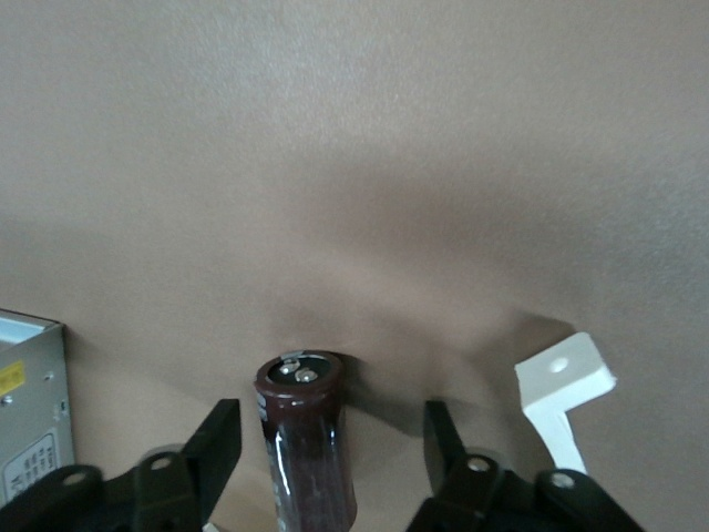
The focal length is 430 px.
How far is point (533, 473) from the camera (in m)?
0.155
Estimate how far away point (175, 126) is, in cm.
14.3
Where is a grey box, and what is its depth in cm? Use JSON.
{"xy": [28, 416], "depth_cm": 16.5}
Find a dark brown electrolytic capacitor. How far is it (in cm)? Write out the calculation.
Position in the image: (304, 443)
Edge pixels: (266, 446), (345, 439)
Apparent size = √((345 - 266)² + (446 - 439)²) = 79 px
Actual size ≈ 2.6 cm
Distance from the camera = focal length · actual size / apparent size = 430 · 2.6 / 79 = 14.2 cm
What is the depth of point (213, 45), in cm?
13.3
